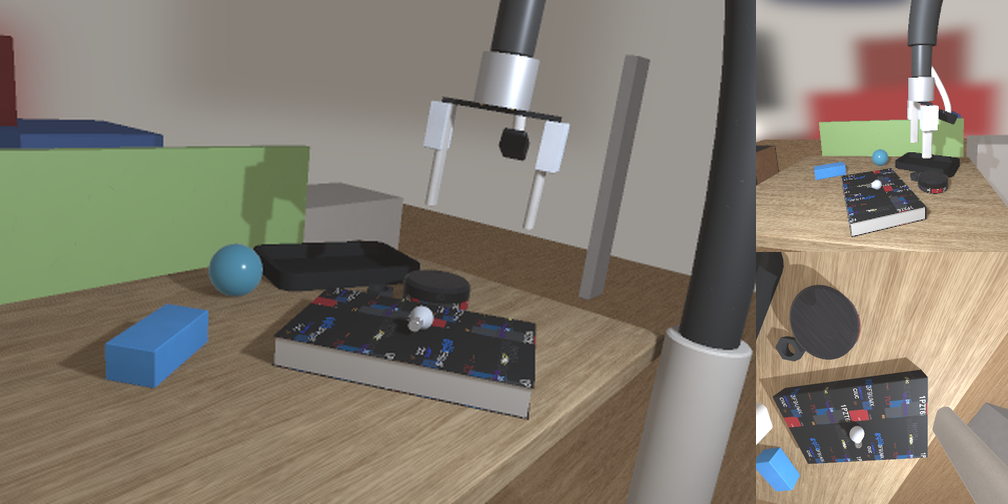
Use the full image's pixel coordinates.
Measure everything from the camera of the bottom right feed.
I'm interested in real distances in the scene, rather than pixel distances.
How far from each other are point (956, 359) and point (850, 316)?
16.6 cm

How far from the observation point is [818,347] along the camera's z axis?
16.0 cm

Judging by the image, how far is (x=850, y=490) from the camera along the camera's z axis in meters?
0.348

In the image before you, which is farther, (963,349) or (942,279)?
(963,349)

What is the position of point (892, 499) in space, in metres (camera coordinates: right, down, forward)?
(0.145, 1.830, 1.990)

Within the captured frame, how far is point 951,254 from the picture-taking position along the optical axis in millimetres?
159

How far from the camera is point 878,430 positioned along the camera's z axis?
0.223m

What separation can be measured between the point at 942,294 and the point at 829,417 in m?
0.241

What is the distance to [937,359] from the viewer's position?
209 mm

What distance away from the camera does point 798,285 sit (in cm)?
16.1

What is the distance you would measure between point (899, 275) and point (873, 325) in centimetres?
6.6

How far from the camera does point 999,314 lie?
0.614 feet

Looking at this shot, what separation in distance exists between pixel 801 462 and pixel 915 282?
1.400 feet

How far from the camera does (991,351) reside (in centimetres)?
20.7

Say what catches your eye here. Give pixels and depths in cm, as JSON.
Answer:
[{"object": "bulb", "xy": [857, 436], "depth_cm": 19.8}, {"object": "book", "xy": [863, 406], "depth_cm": 20.3}, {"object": "block", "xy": [776, 469], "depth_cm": 26.0}, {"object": "can", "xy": [824, 322], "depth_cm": 14.8}, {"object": "nut", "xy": [786, 350], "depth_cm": 18.6}]

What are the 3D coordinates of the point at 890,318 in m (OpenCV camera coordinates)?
(0.010, -0.083, 0.182)
